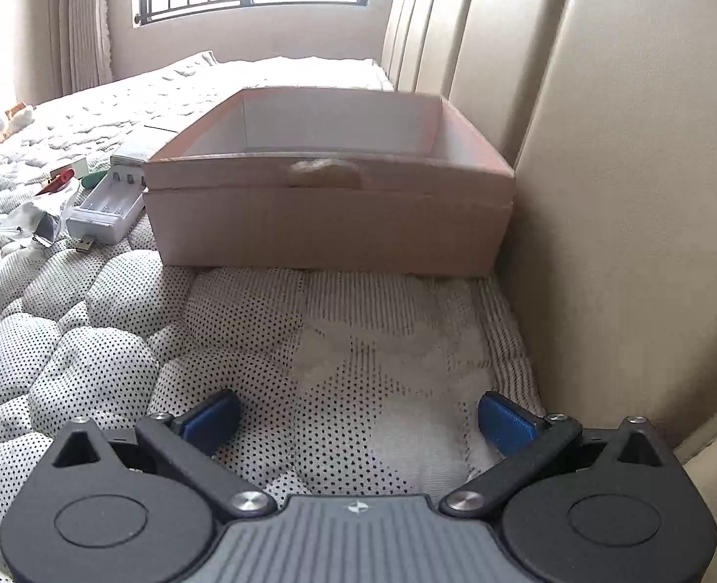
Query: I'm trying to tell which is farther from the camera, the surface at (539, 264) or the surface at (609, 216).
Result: the surface at (539, 264)
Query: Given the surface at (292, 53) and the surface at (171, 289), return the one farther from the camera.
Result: the surface at (292, 53)
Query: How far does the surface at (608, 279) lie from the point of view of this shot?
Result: 0.116m
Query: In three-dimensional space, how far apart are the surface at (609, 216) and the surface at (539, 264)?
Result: 0.056m
